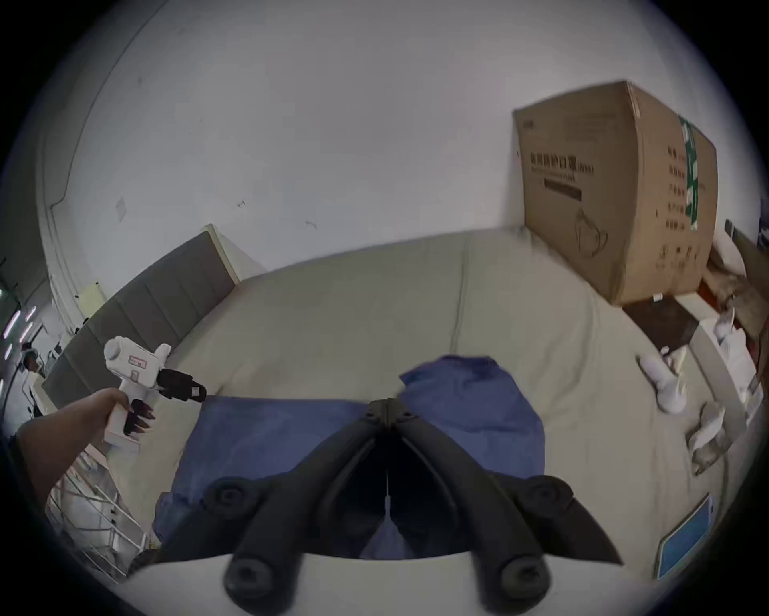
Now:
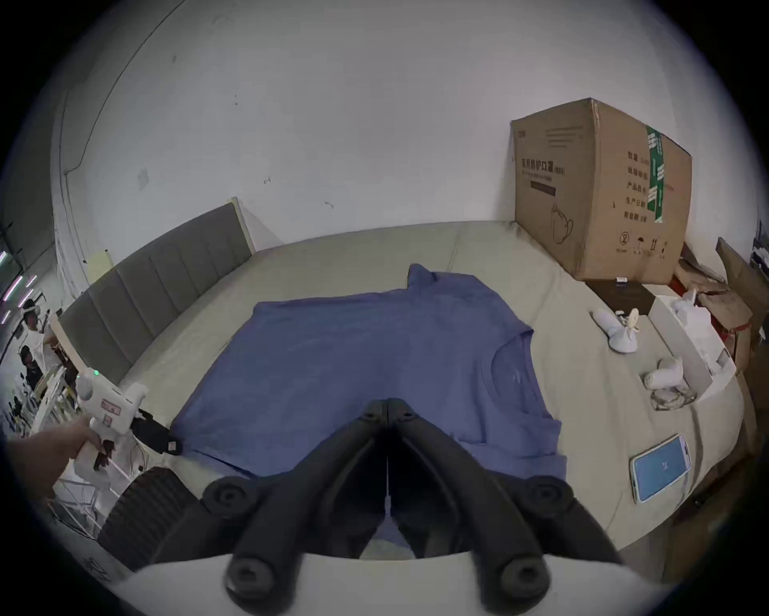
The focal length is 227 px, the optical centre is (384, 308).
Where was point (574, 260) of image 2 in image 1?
[610, 282]
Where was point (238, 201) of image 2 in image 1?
[214, 228]
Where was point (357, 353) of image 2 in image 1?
hidden
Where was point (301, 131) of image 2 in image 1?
[271, 143]
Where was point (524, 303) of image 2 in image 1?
[563, 357]
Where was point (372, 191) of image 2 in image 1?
[358, 204]
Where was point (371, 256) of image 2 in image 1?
[362, 290]
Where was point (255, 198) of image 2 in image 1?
[231, 223]
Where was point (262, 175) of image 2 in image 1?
[235, 198]
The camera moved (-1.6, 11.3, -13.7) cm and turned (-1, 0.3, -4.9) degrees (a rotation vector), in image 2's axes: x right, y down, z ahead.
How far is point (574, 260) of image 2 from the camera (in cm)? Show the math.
Match in image 1: (610, 282)
Lens distortion: too large to triangulate
Depth ≈ 48.8 cm
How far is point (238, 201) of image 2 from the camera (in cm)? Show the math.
Match in image 1: (214, 228)
Lens distortion: too large to triangulate
Depth ≈ 110.5 cm
